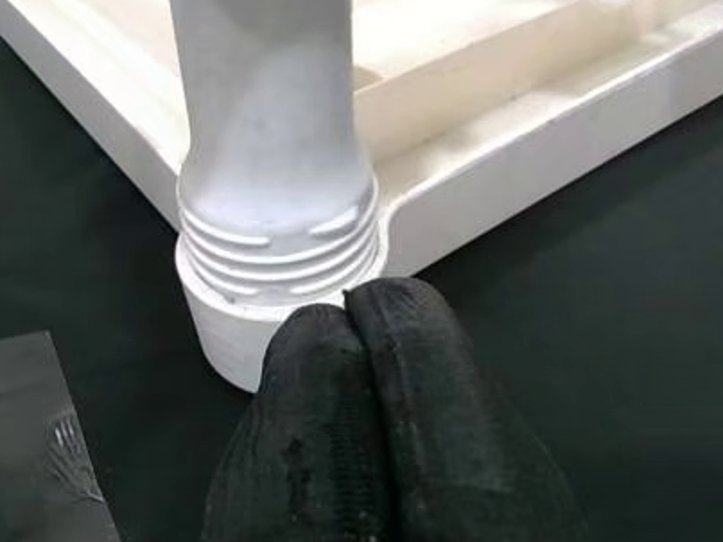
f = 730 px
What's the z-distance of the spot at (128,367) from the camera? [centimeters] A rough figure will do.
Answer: About 18 cm from the camera.
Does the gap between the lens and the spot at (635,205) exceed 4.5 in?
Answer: Yes
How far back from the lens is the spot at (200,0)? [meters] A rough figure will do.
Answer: The depth is 0.11 m.
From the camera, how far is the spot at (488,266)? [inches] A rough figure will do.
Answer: Roughly 8 in from the viewpoint.
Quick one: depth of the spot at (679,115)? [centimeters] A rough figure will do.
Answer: Estimated at 25 cm.
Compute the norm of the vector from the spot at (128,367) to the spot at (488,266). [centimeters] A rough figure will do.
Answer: ~10 cm
